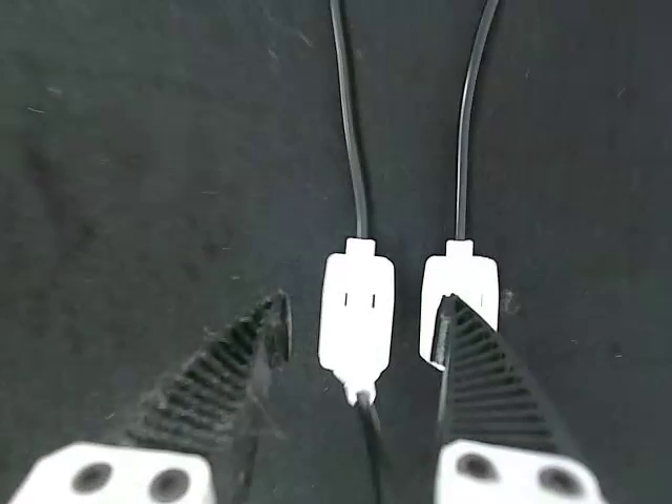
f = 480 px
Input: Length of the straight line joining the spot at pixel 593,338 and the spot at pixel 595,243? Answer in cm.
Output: 5 centimeters
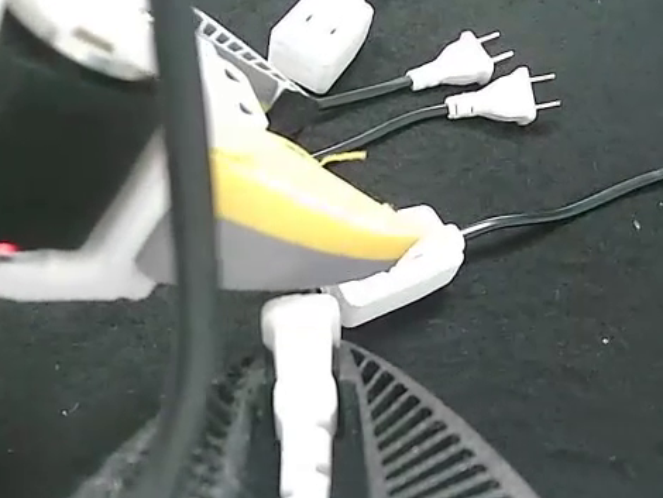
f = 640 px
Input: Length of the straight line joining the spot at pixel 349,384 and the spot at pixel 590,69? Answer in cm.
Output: 27 centimeters
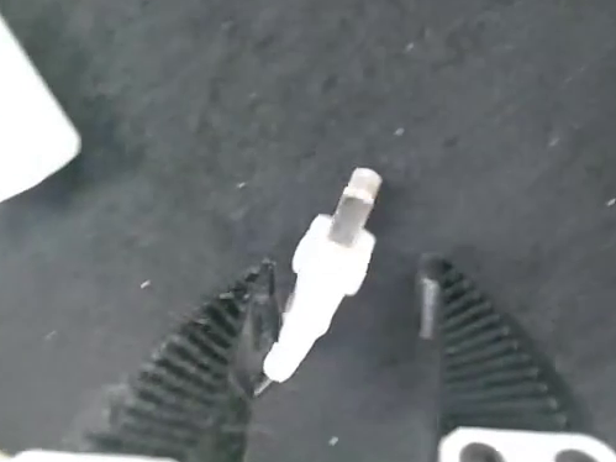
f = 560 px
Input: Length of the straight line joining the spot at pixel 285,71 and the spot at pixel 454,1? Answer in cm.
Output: 4 centimeters
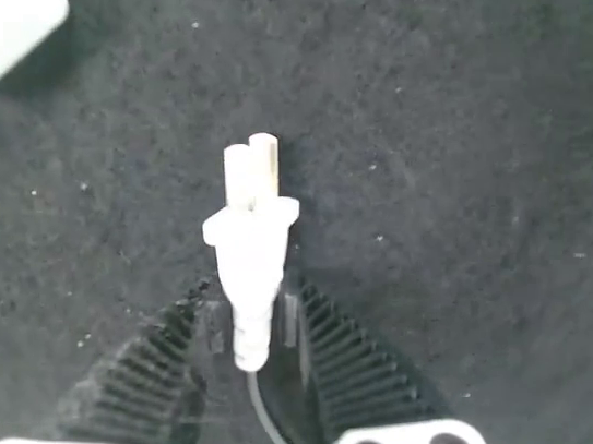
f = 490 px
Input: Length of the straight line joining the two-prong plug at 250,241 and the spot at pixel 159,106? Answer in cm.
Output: 3 centimeters
